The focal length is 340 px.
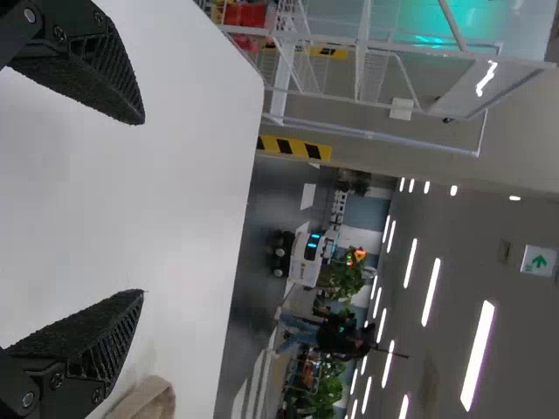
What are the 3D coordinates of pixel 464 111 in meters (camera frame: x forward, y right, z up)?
(1.506, 0.820, 0.421)

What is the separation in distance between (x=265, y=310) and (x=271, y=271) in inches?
25.19

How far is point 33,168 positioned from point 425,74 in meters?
2.197

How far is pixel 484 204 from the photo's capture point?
4.537 meters

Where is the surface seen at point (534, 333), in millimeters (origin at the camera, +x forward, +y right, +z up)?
(2887, 2178, -1088)

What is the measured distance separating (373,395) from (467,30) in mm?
7721

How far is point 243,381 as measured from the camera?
467.5 cm

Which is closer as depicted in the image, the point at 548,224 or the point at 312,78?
the point at 312,78

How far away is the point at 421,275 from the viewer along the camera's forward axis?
22.468ft

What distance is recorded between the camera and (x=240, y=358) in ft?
14.013

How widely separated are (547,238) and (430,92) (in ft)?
6.582

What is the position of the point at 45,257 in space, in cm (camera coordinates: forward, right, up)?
(22.5, -15.4, -3.4)

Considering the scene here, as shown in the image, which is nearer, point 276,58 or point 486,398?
point 276,58

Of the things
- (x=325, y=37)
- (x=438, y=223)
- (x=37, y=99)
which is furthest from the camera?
(x=438, y=223)

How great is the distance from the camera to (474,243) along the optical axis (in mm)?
4610

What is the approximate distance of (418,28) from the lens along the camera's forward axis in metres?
1.875

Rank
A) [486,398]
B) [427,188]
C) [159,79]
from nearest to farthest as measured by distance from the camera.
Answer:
[159,79] < [486,398] < [427,188]

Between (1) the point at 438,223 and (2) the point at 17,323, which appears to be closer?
(2) the point at 17,323

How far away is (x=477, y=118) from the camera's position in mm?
1936

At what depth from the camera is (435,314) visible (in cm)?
556.1

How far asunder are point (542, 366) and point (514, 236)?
1.334 meters

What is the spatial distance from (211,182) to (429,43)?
5.991 ft

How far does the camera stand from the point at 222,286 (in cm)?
58.5
